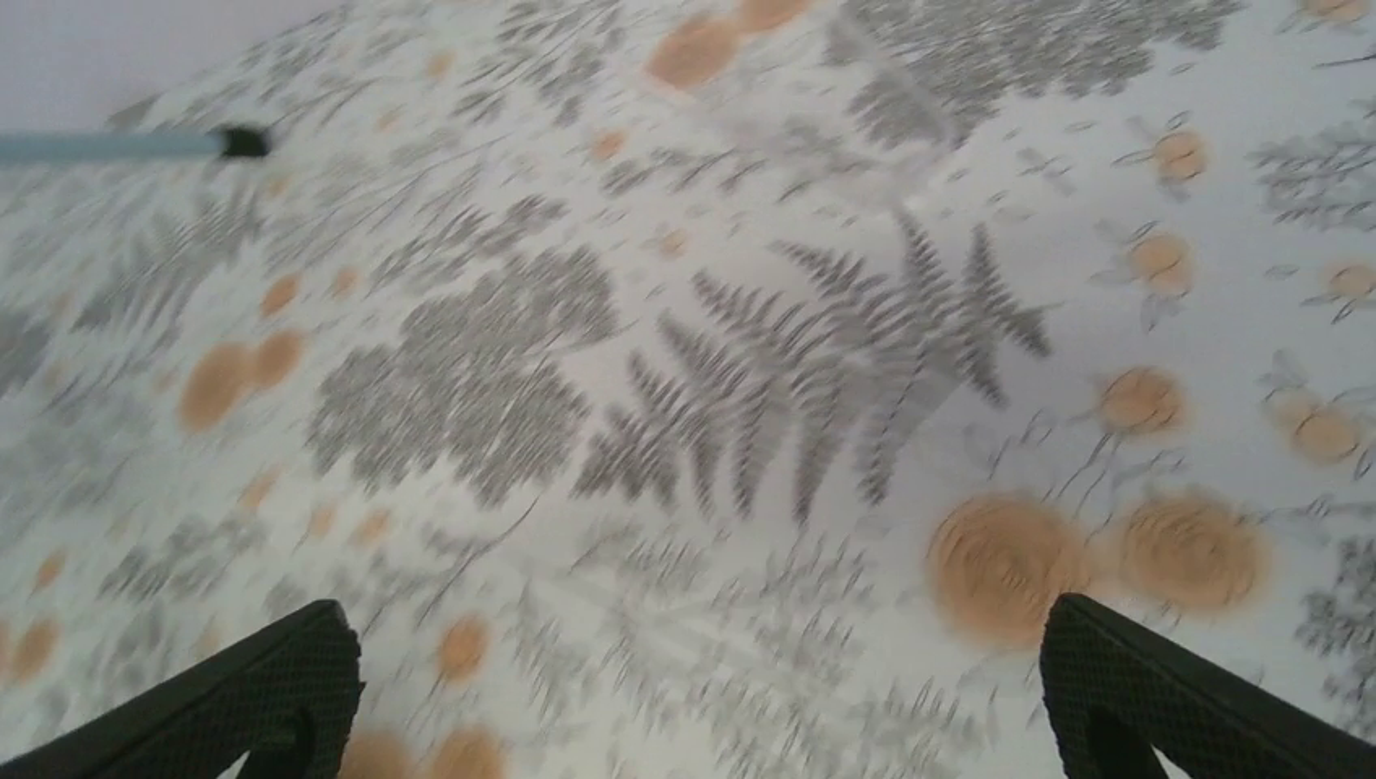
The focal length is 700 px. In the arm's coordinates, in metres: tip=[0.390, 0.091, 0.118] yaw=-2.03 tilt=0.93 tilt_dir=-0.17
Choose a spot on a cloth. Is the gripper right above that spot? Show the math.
Cloth: pixel (708, 698)
Where the gripper would land: (856, 680)
Error right in the picture ≈ -0.043 m
Error up in the picture ≈ -0.004 m
Picture right, in the arm's axes = (cos(yaw), sin(yaw)) = (cos(-2.03), sin(-2.03)) = (-0.443, -0.896)
Picture up, in the arm's axes = (-sin(yaw), cos(yaw)) = (0.896, -0.443)
Move = error right × picture right + error up × picture up = -0.043 × (-0.443, -0.896) + (-0.004) × (0.896, -0.443) = (0.015, 0.040) m
New position = tip + move = (0.390, 0.091) + (0.015, 0.040) = (0.405, 0.131) m
Length of the move = √(0.015² + 0.040²) = 0.043 m
Lined up (within 0.02 m)? 0.043 ≥ 0.02, so no
